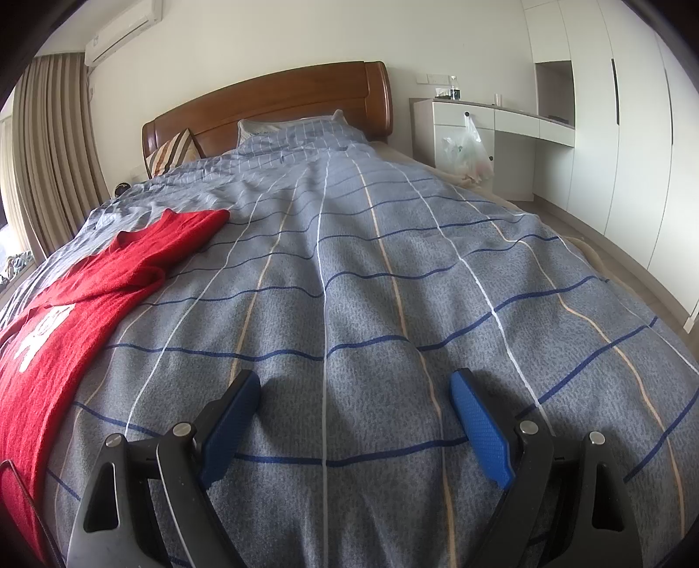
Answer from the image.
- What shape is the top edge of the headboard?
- Its top edge is a gentle arch that curves along its length.
- From this vantage point, how far off is the wooden headboard at (271,96) in millimeters?
- 1268 mm
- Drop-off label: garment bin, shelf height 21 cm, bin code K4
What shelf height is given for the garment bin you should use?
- 21 cm
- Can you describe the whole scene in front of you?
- I'm looking across a bed in a bedroom, with a blue-grey checked cover and a red garment lying on the left side. A brown wooden headboard stands at the far end, with a curtain and an air conditioner to the left. White cabinets and a desk line the right side, and my two gripper fingers show at the bottom.
- Between the grey-blue checked quilt at (393,262) and the wooden headboard at (271,96), how far is it in millimeters?
- 1747 mm
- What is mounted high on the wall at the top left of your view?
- A white air conditioner
